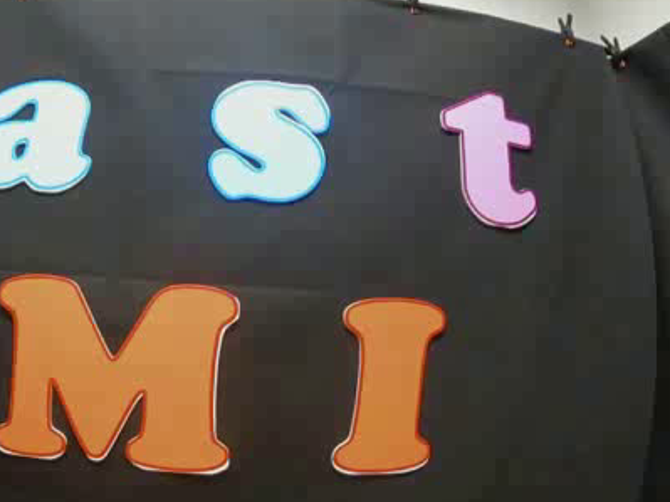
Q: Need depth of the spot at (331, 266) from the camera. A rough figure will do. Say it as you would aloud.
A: Eight hundred fourteen millimetres.
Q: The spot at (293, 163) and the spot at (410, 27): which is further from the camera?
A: The spot at (410, 27).
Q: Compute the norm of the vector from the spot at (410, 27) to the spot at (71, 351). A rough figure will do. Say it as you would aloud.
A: Eight hundred eighty-three millimetres.
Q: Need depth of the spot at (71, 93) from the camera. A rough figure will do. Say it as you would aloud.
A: Eight hundred five millimetres.
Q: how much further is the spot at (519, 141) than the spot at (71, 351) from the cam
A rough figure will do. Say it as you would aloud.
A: Two hundred forty millimetres.
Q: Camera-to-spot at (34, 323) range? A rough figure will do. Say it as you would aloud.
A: Seven hundred five millimetres.
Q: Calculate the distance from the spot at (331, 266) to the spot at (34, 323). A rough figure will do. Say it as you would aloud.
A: Four hundred fifty millimetres.
